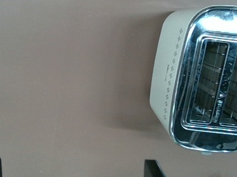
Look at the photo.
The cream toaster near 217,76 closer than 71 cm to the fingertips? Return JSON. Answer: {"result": true}
